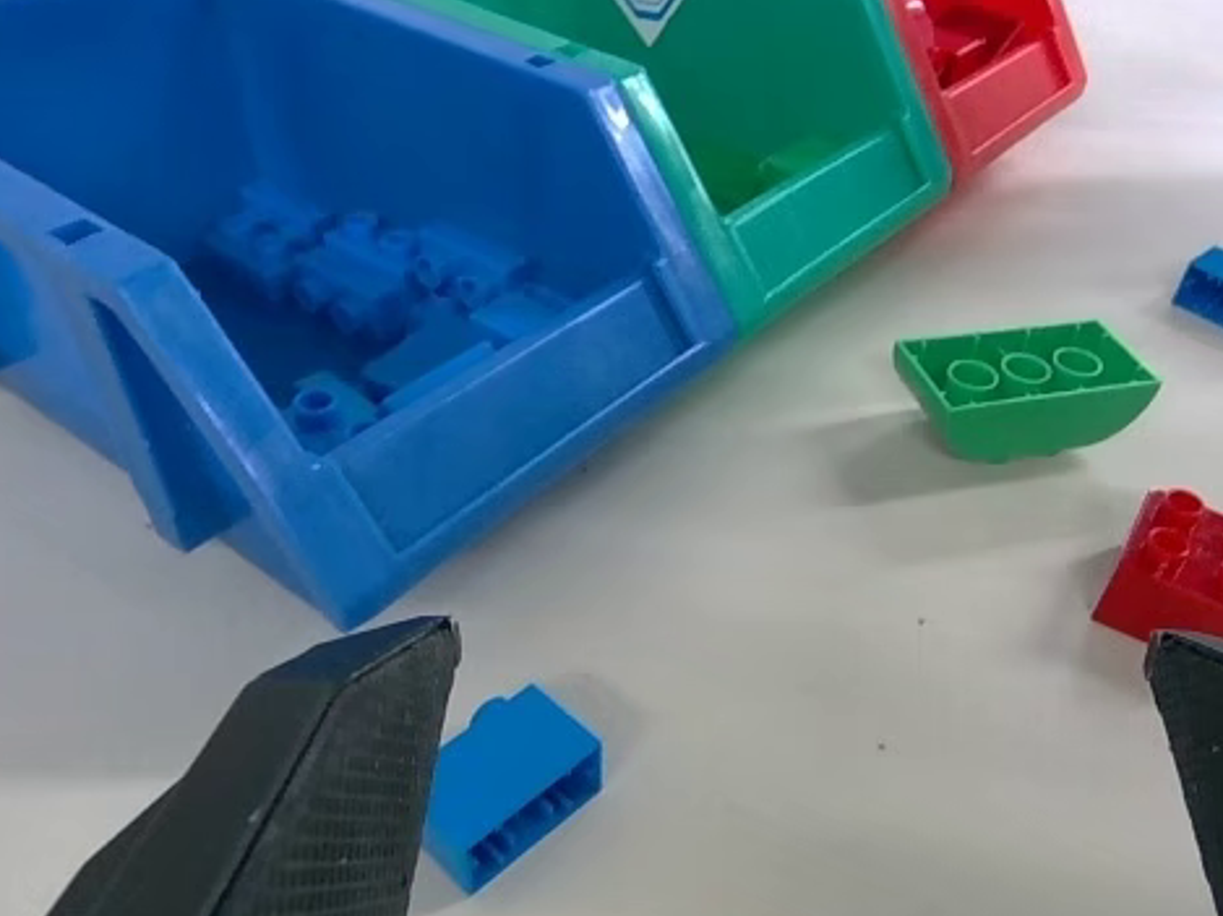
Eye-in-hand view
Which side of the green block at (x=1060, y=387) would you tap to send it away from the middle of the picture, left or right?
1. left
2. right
1
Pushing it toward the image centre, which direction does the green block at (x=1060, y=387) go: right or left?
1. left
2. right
1
